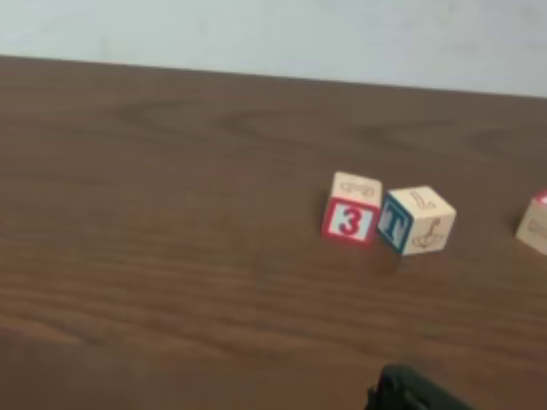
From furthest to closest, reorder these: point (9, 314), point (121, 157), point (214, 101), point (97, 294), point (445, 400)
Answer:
point (214, 101), point (121, 157), point (97, 294), point (9, 314), point (445, 400)

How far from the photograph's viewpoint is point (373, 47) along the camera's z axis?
2.061 feet

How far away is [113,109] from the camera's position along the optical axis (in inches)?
20.84

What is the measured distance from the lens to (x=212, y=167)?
1.571 ft

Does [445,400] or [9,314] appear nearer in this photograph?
[445,400]

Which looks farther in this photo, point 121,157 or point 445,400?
point 121,157

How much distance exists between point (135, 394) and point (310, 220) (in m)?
0.184

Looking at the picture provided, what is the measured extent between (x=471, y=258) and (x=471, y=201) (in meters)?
0.068

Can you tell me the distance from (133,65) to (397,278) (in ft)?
1.092

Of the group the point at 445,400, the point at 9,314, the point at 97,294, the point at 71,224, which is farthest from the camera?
the point at 71,224

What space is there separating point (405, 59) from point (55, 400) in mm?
471

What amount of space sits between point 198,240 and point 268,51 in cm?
27.1

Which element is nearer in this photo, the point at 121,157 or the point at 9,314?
the point at 9,314

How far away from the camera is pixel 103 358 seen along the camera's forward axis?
12.39 inches

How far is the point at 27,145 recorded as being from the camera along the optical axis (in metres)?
0.461

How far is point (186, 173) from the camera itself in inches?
18.31

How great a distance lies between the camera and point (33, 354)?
0.306 meters

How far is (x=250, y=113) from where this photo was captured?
22.00 inches

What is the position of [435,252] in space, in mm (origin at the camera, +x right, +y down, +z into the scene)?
(96, 28, 438)

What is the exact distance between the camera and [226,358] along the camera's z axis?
33.2cm

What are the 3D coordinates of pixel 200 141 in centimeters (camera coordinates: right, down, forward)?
(-5.8, -4.9, 50.7)

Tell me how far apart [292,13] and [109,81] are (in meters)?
0.177

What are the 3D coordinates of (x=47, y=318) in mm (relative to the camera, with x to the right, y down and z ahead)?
(-117, 60, 328)
